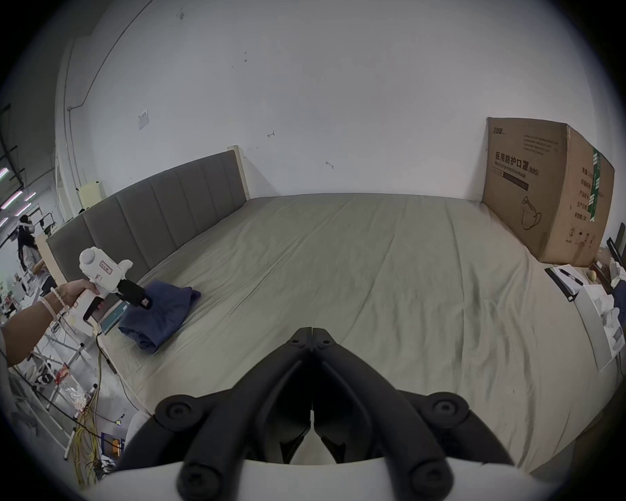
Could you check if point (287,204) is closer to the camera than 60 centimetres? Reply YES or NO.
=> NO
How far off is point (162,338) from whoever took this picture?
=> 32.8 centimetres
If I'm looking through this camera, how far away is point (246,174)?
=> 119.3 centimetres
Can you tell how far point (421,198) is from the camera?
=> 89.4 centimetres
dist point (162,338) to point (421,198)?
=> 118.2 centimetres
